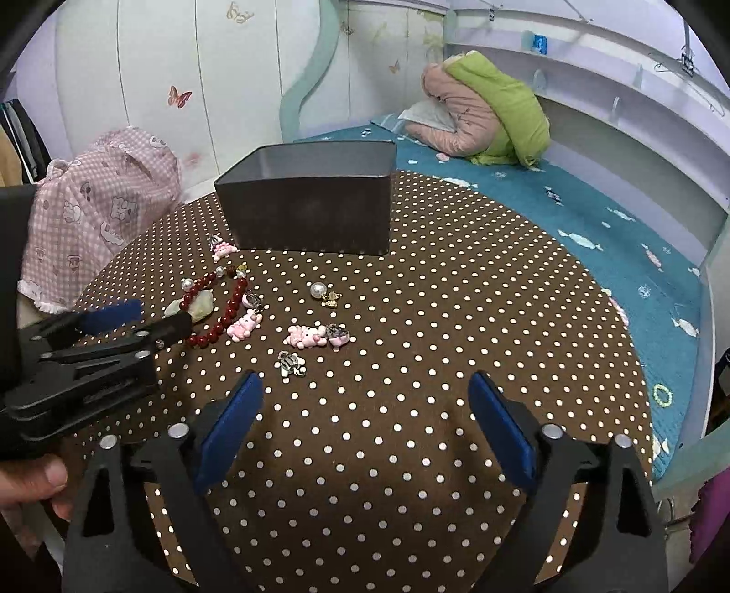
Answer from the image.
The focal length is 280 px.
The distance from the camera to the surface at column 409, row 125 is 126.1 cm.
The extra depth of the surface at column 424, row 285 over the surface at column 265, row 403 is 5.8 cm.
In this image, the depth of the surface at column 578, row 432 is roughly 11.4 cm.
